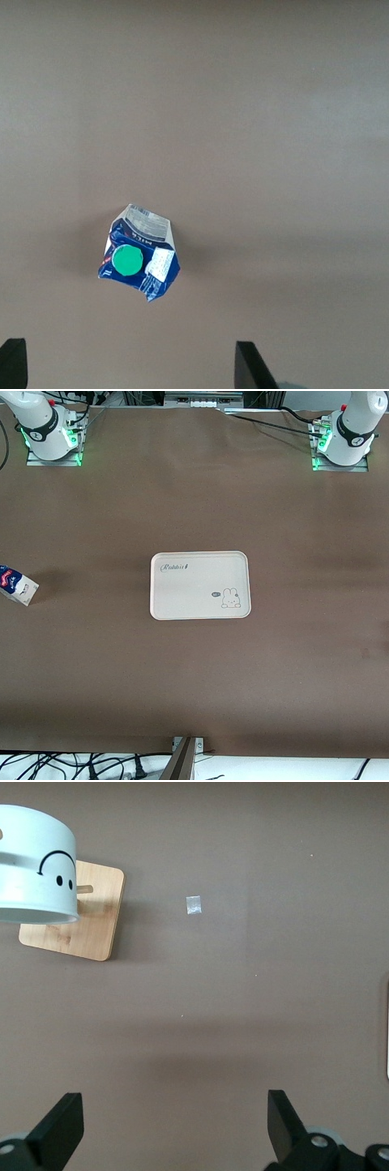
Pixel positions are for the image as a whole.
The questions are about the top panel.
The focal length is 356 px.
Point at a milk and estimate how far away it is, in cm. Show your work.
Location: (139, 253)
Opposite edges: (109, 236), (178, 270)
Size in the image = sqrt((178 - 109)^2 + (270 - 236)^2) = 77 px
True size ≈ 8.6 cm
Depth = focal length * true size / size in the image = 356 * 8.6 / 77 = 39.8 cm
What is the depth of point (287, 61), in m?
0.532
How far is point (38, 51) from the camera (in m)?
0.523
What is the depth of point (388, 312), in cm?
60.1
